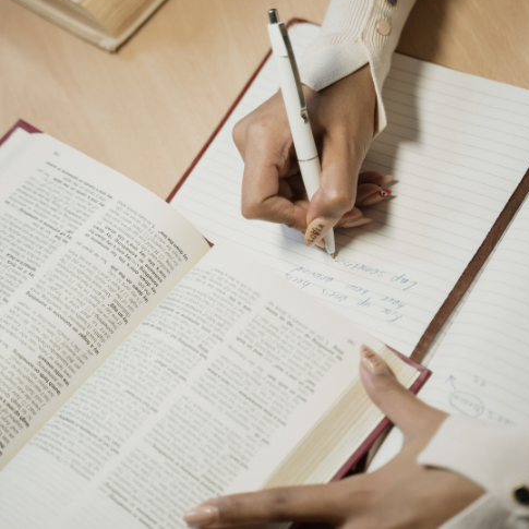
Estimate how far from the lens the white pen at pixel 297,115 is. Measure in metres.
0.383
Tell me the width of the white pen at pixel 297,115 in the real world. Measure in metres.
0.009
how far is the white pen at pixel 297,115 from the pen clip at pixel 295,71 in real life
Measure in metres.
0.023
